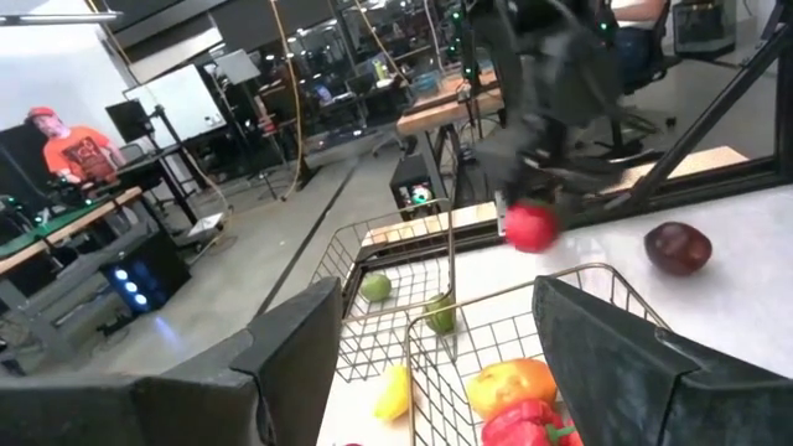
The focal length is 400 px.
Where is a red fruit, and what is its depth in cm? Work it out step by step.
Location: (678, 248)
Opposite edges: (665, 270), (687, 226)
Apparent size = sqrt((687 - 665)**2 + (270 - 226)**2) = 49 px
Physical size ~ 6.1 cm
Depth = focal length * physical size / apparent size = 400 * 6.1 / 49 = 49.8 cm
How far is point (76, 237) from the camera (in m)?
3.224
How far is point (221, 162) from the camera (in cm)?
475.5
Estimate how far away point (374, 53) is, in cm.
413.9
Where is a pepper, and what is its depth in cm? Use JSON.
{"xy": [527, 425], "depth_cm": 34.6}
